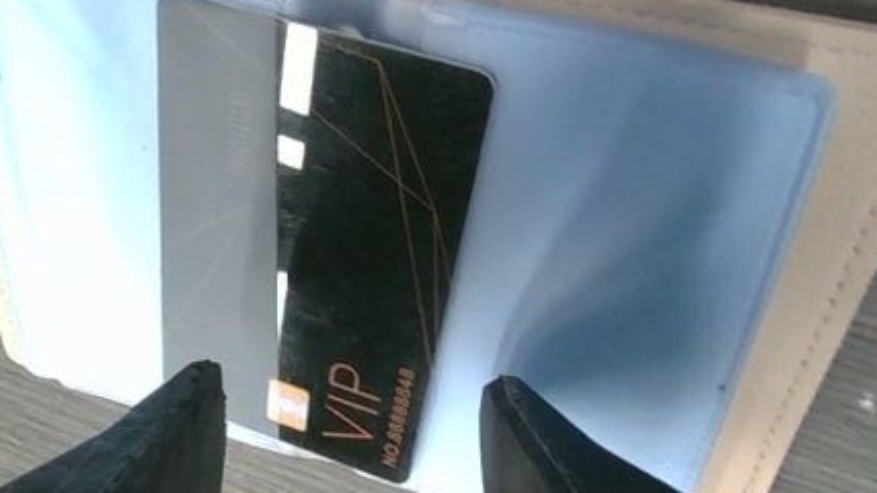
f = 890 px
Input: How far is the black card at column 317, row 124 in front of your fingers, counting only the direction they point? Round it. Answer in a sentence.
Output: The axial distance from the jaws to the black card at column 317, row 124 is 0.03 meters.
